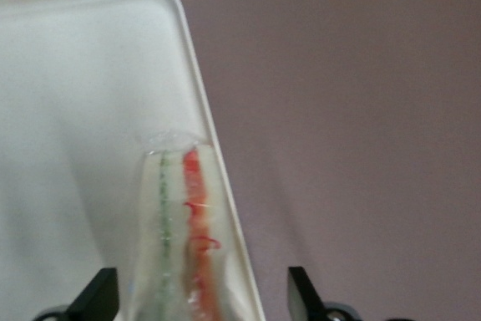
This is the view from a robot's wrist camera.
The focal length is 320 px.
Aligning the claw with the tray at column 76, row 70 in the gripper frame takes 3.8 inches to the left and 4.3 inches up.
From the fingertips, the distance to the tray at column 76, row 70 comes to 6.7 inches.
